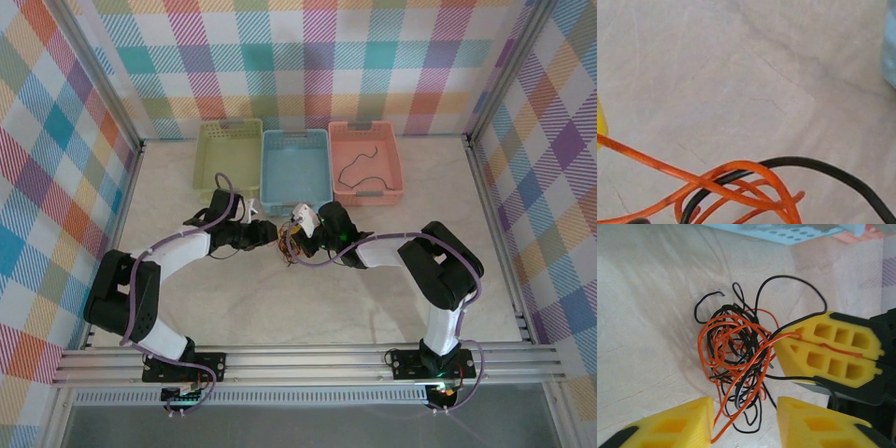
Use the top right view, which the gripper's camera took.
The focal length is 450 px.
straight-line distance the spot at pixel (660, 173) to the spot at pixel (777, 112) (centimeters) ... 5.6
the spot at pixel (875, 8)/the spot at pixel (660, 173) closer to camera ... spot at pixel (660, 173)
farther item, the spot at pixel (777, 112) vs the spot at pixel (739, 8) ... spot at pixel (739, 8)
the spot at pixel (739, 8)–the spot at pixel (782, 67) distance (centimeters) ... 4.8
farthest of the spot at pixel (808, 31) and the spot at pixel (751, 149) ... spot at pixel (808, 31)
depth of the spot at pixel (782, 67) (centimeters) ... 21.2
estimated 3D distance, the spot at pixel (808, 31) to the spot at pixel (875, 8) (centimeters) ... 3.8
